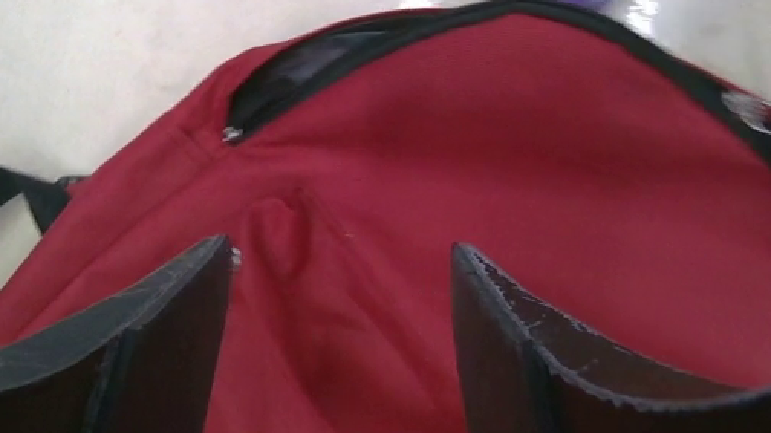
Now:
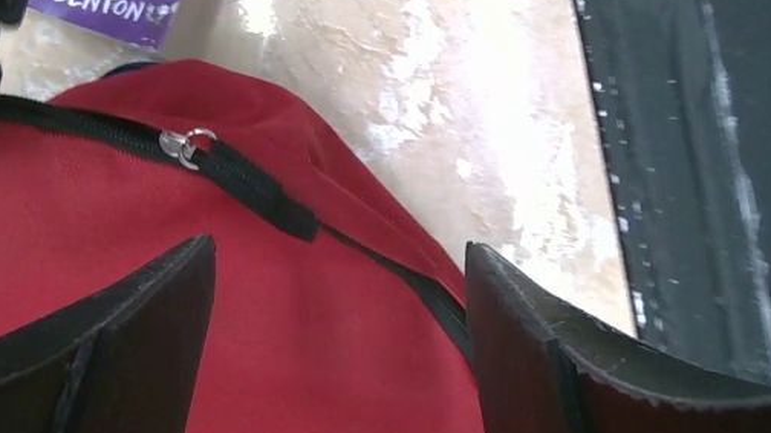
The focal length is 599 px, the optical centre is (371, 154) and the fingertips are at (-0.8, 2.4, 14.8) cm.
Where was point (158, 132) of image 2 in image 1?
[721, 90]
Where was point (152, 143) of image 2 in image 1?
[712, 95]
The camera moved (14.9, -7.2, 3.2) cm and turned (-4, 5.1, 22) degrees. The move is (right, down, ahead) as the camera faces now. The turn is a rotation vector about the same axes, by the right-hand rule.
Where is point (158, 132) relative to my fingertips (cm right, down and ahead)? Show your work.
Match in image 1: (721, 90)
Lens distortion: small
Without the rotation = (721, 90) rotated by (4, -5.1, -22) degrees = (604, -62)
Parallax in x = 604 - 158 = 446 px
Pixels from centre = 604 - 371 = 233 px
Depth = (focal length * move right - pixels from centre * move ahead) / parallax = (599 * 14.9 - 233 * 3.2) / 446 = (8925.1 - 745.6) / 446 = 8179.5 / 446 = 18.3 cm
Right of the camera = (x - centre x) * depth / focal length = (158 - 371) * 18.3 / 599 = -6.5 cm
Down from the camera = (y - centre y) * depth / focal length = (132 - 154) * 18.3 / 599 = -0.7 cm
From the fingertips = (right, down, depth) - fingertips = (-6.5, -0.7, 18.3) - (-0.8, 2.4, 14.8) = (-5.7, -3.1, 3.5) cm
Is that point where the fingertips would close? no
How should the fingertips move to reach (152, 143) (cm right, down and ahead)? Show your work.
Match in image 1: (712, 95)
Lens distortion: small
Without the rotation = (712, 95) rotated by (4, -5.1, -22) degrees = (598, -54)
Parallax in x = 598 - 152 = 446 px
Pixels from centre = 598 - 371 = 227 px
Depth = (focal length * move right - pixels from centre * move ahead) / parallax = (599 * 14.9 - 227 * 3.2) / 446 = (8925.1 - 726.4) / 446 = 8198.7 / 446 = 18.4 cm
Right of the camera = (x - centre x) * depth / focal length = (152 - 371) * 18.4 / 599 = -6.7 cm
Down from the camera = (y - centre y) * depth / focal length = (143 - 154) * 18.4 / 599 = -0.3 cm
From the fingertips = (right, down, depth) - fingertips = (-6.7, -0.3, 18.4) - (-0.8, 2.4, 14.8) = (-5.9, -2.7, 3.6) cm
Is that point where the fingertips would close? no
